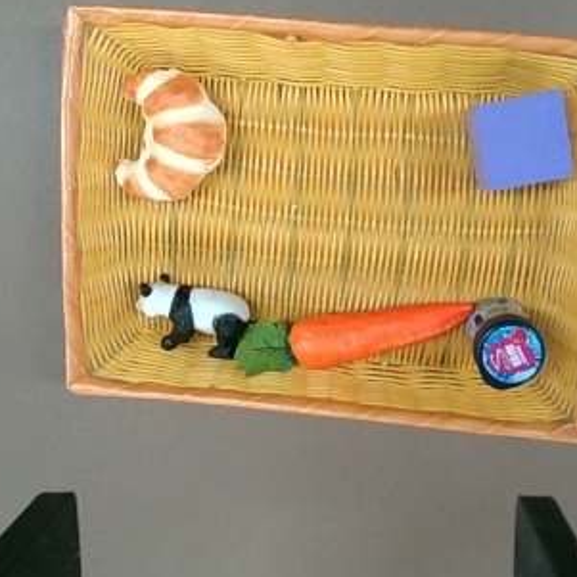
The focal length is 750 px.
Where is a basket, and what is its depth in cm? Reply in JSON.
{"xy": [344, 204], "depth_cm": 58.4}
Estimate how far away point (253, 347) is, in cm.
56.7
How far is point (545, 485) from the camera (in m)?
0.604
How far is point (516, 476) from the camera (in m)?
0.605
